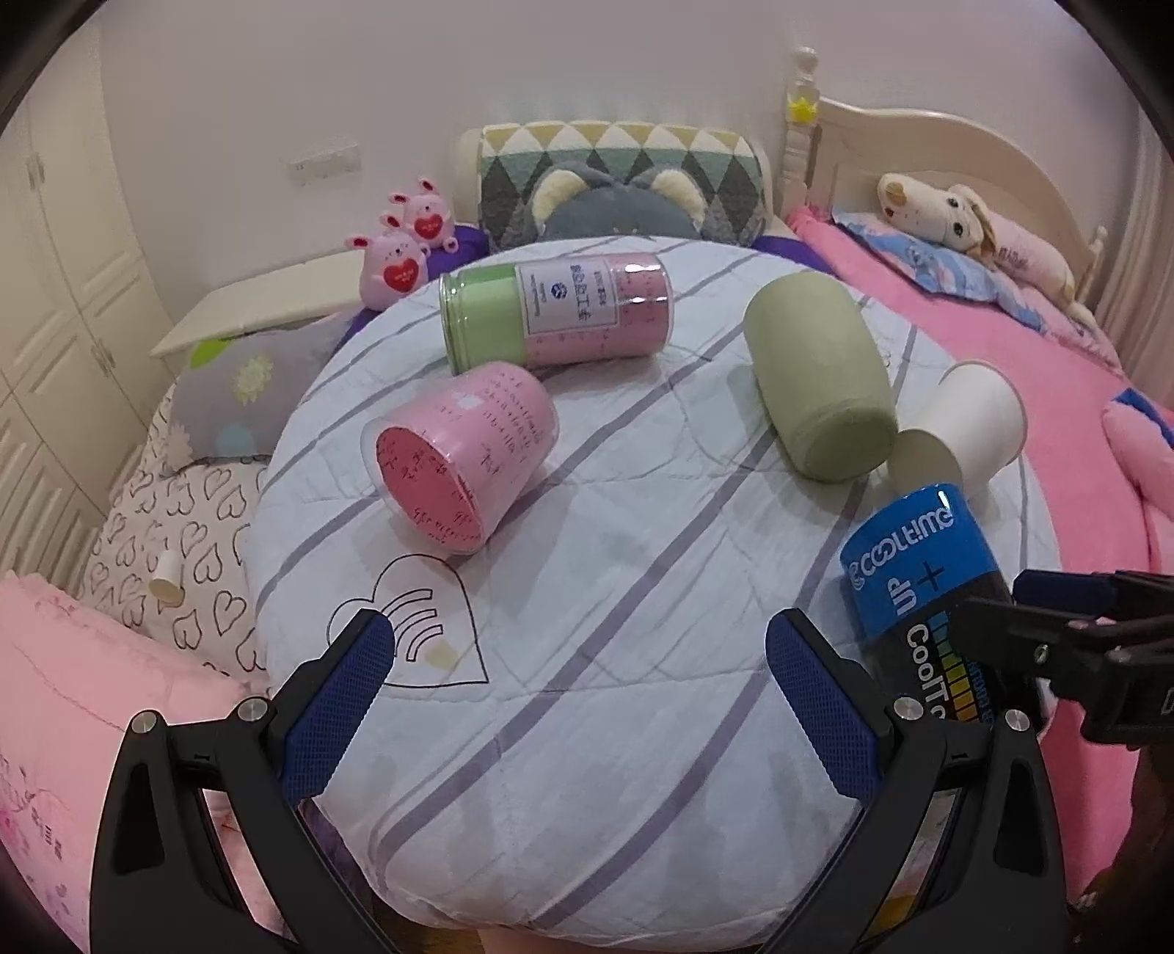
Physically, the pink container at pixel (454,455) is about 8.0 centimetres in length.
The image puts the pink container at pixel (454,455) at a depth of 15.0 centimetres.
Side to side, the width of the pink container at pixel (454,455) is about 5.5 centimetres.
